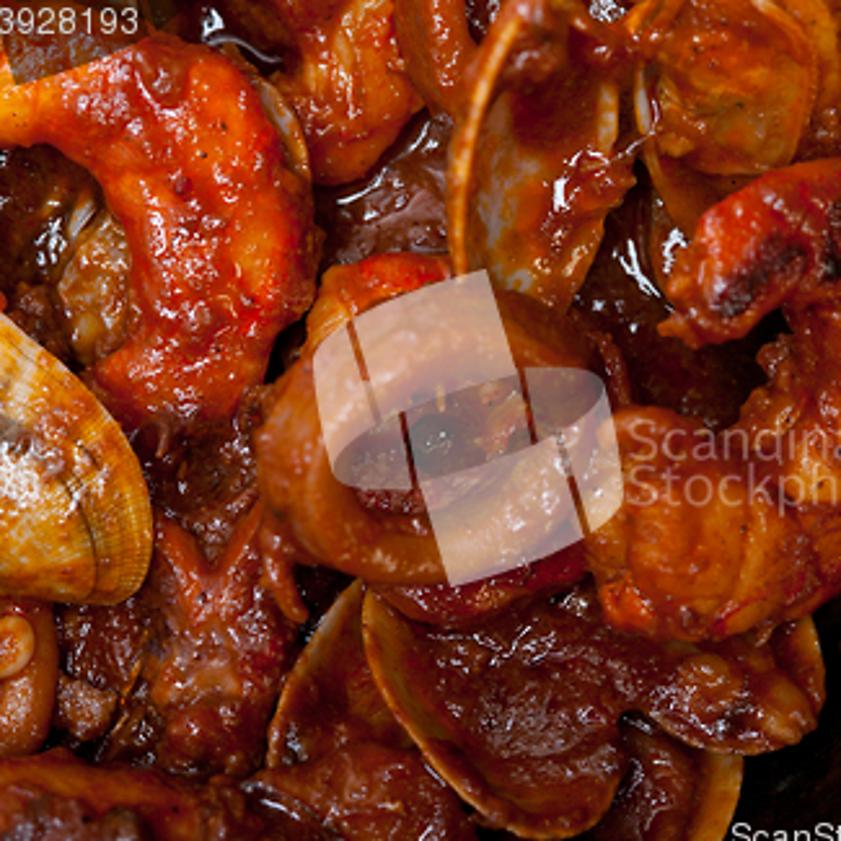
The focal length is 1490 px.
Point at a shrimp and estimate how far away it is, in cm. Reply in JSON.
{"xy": [811, 407], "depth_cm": 16.3}
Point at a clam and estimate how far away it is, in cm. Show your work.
Position in the image: (580, 702)
Edges: (384, 697), (819, 707)
Size in pixels = sqrt((819 - 384)^2 + (707 - 697)^2) = 435 px
Actual size: about 4.9 cm
Depth = focal length * actual size / size in pixels = 1490 * 4.9 / 435 = 16.8 cm
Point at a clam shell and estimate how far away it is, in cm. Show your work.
Position in the image: (332, 692)
Edges: (314, 759), (360, 583)
Size in pixels = sqrt((360 - 314)^2 + (759 - 583)^2) = 182 px
Actual size: about 2.1 cm
Depth = focal length * actual size / size in pixels = 1490 * 2.1 / 182 = 17.2 cm
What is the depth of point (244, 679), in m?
0.17
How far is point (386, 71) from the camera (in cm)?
17.3
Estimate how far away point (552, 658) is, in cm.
17.3
